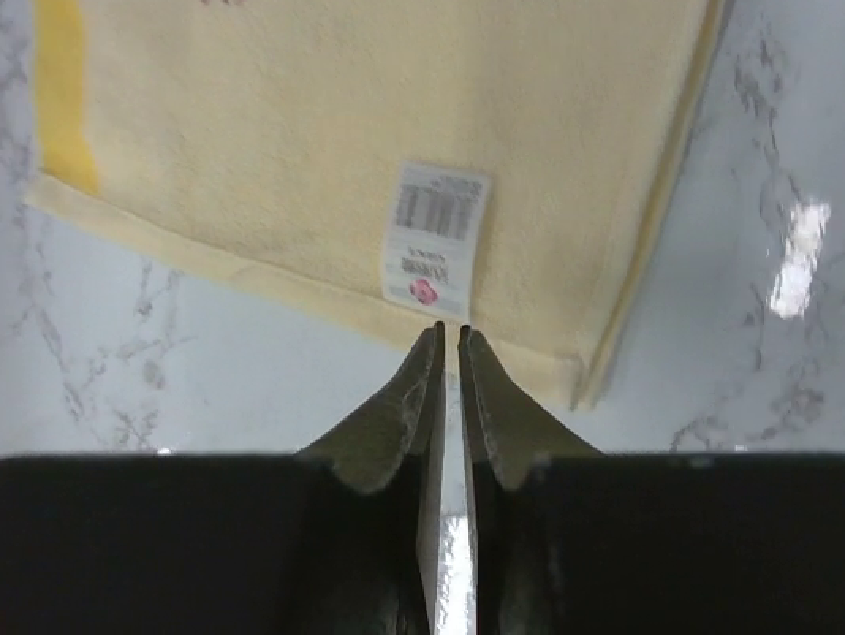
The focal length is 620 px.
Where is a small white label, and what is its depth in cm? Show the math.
Location: (432, 238)
Edges: (422, 311), (444, 170)
Size in pixels = √((444 - 422)² + (311 - 170)²) = 143 px
Physical size ≈ 4.7 cm
Distance from the camera = focal length · physical size / size in pixels = 620 · 4.7 / 143 = 20.4 cm
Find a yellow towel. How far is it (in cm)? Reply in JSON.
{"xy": [260, 41], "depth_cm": 21.0}
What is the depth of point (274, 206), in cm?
22.2
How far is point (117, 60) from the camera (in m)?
0.236
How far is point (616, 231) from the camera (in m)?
0.176
